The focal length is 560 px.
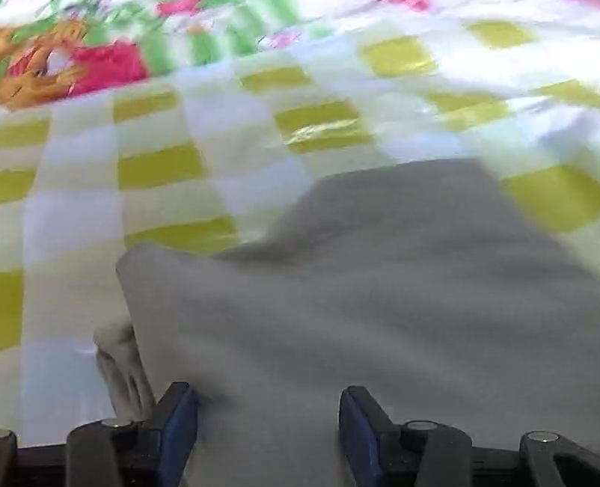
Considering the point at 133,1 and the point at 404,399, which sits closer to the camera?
the point at 404,399

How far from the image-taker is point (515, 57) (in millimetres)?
442

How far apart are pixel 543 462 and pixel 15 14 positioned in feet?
3.024

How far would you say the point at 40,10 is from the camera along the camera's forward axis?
755mm

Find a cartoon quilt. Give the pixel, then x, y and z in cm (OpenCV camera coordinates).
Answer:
(22,70), at (-29.1, -18.7, 51.8)

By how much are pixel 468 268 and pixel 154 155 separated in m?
0.226

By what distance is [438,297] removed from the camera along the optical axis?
199 millimetres

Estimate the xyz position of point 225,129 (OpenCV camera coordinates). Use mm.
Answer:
(-50, -78, 373)

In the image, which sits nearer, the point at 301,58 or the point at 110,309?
the point at 110,309

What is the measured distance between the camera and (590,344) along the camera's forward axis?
18.1 centimetres

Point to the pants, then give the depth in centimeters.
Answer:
(381, 302), 19.7 centimeters

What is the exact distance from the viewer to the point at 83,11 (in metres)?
0.718

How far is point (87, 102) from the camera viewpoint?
0.444m

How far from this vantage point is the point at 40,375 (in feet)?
0.679

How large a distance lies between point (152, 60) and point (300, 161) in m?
0.240

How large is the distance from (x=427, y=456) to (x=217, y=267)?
0.419 feet

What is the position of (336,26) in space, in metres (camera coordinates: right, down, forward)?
(0.038, -0.214, 0.520)

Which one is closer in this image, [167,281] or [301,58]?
[167,281]

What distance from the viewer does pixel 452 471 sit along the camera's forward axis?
3.23 inches
